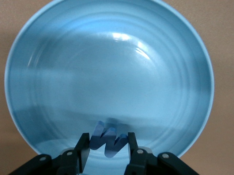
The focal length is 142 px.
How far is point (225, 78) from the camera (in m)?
0.149
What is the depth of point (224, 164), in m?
0.185
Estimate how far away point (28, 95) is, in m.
0.145
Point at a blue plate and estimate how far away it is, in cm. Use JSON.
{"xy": [110, 65], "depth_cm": 14.4}
